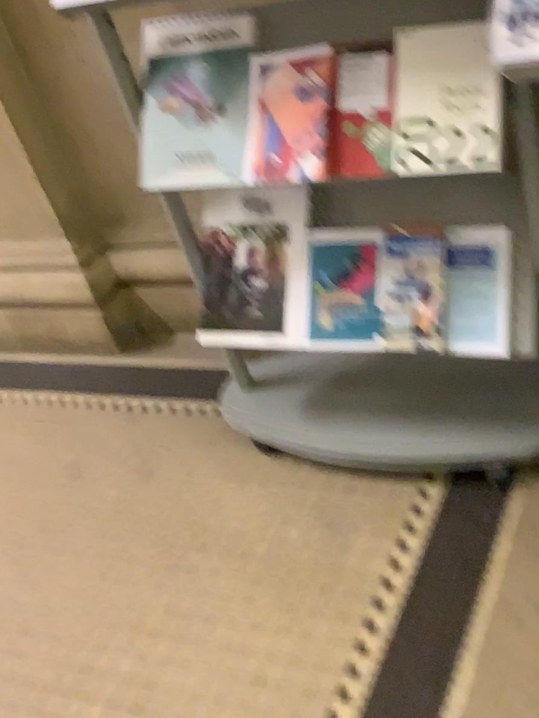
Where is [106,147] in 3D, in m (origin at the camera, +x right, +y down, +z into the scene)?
(-0.39, -0.50, 2.26)

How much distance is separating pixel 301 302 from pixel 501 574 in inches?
22.0

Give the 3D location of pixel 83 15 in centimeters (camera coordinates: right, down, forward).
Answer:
(-38, -70, 194)

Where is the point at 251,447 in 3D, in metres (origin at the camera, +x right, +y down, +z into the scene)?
(-0.04, 0.18, 1.98)

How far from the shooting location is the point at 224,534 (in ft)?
5.98

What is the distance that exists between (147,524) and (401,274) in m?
0.72

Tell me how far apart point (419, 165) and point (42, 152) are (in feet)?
3.92

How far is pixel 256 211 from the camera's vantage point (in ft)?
5.67

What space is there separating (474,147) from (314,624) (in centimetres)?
80

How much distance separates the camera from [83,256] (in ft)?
7.77

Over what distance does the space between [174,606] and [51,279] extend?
101 centimetres

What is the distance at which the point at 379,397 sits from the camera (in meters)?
1.90

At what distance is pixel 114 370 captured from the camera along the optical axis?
241cm

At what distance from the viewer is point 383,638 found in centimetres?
152

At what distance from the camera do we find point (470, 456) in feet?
5.54

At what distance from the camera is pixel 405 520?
67.2 inches

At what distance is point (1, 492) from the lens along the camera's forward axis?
7.04ft
